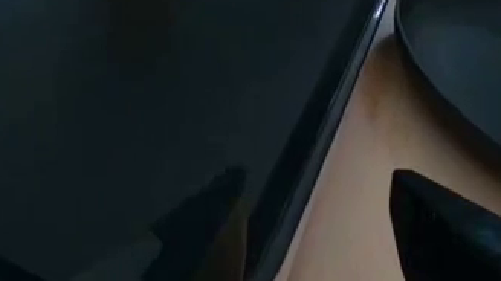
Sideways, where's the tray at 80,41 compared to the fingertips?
Left 5.2 in.
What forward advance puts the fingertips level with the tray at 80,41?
7.7 in.
